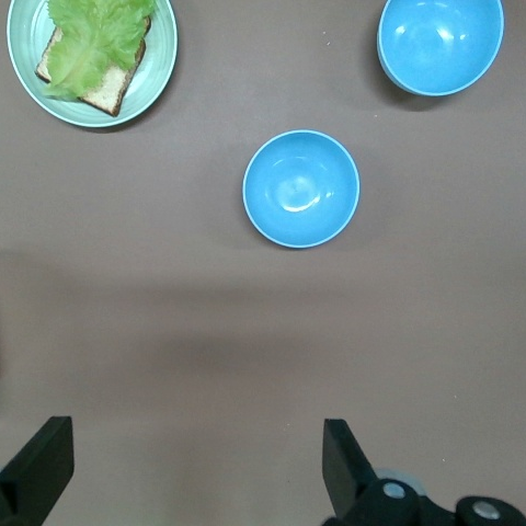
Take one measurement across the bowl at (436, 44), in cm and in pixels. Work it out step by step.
True size ≈ 12.6 cm
Edges: (378, 48), (499, 48)
Size in the image = 499 - 378 = 121 px
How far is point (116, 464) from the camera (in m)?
0.611
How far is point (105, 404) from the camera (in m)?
0.595
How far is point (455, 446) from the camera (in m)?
0.597
